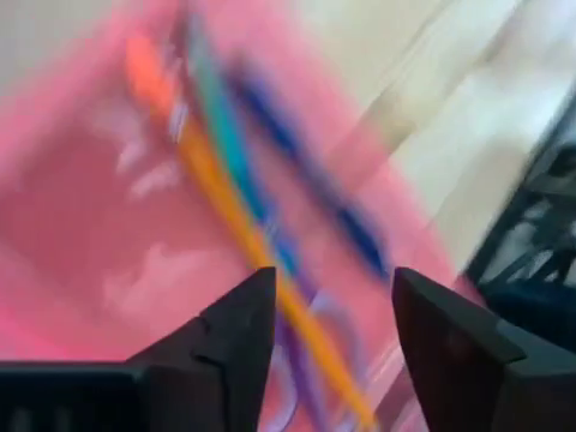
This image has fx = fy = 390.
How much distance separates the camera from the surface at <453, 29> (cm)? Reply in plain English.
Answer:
The depth of the surface at <453, 29> is 23.1 cm.
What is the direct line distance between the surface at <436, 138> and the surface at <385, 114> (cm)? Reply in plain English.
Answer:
The vector from the surface at <436, 138> to the surface at <385, 114> has a length of 4.4 cm.
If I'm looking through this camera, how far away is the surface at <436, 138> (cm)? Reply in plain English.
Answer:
The surface at <436, 138> has a depth from the camera of 23.5 cm.
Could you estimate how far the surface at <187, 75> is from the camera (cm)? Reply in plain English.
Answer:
Measured from the camera, the surface at <187, 75> is 16.0 cm away.
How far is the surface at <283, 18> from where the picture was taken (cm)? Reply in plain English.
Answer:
The surface at <283, 18> has a depth from the camera of 17.7 cm.
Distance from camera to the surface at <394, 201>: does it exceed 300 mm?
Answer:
No
